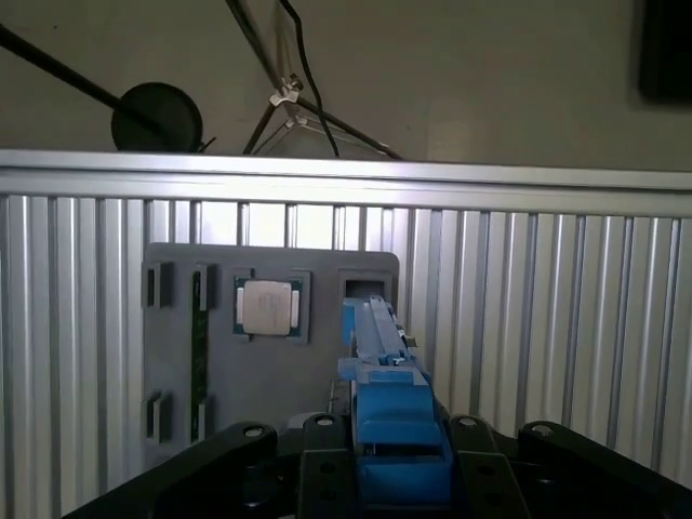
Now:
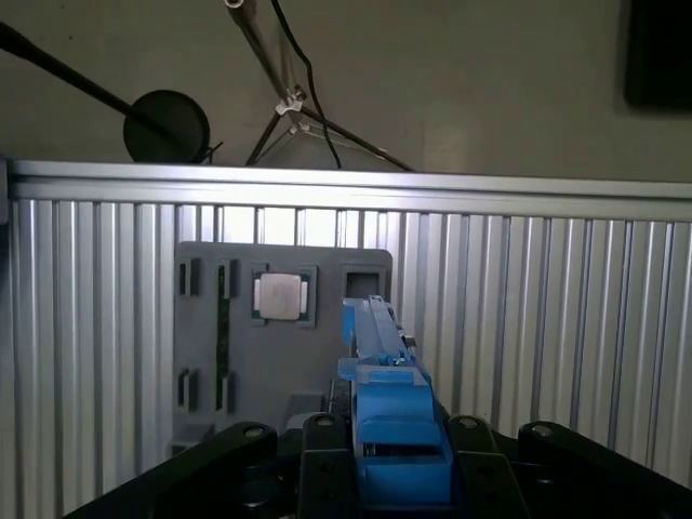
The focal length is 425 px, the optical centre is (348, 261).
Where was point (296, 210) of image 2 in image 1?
[287, 206]
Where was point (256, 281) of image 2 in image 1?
[239, 290]
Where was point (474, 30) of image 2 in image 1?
[480, 20]
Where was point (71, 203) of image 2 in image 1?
[23, 198]
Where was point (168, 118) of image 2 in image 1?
[158, 112]
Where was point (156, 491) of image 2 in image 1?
on the gripper
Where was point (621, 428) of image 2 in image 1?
[665, 461]
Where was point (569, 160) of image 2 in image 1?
[579, 157]
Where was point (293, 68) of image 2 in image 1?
[289, 57]
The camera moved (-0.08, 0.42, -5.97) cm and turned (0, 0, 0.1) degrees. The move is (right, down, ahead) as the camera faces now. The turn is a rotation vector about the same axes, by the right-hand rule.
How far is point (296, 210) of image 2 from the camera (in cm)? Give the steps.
In image 1: (287, 206)
Lens distortion: small
With the camera's turn undone = (287, 206) rotated by (0, 0, -0.1) degrees = (287, 206)
Shift in x = 287 - 296 = -9 px, too small to triangulate
Estimated depth ≈ 41.0 cm
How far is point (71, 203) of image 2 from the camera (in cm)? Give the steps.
In image 1: (23, 198)
Lens distortion: small
With the camera's turn undone = (23, 198) rotated by (0, 0, -0.1) degrees = (23, 199)
Shift in x = 23 - 71 = -48 px
Pixels from centre = 23 - 348 = -325 px
Depth = (focal length × move right - pixels from centre × move ahead) / shift = (425 × (-0.08) - (-325) × (-5.97)) / (-48) = (-34 - 1940.25) / (-48) = -1974.25 / (-48) = 41.1 cm
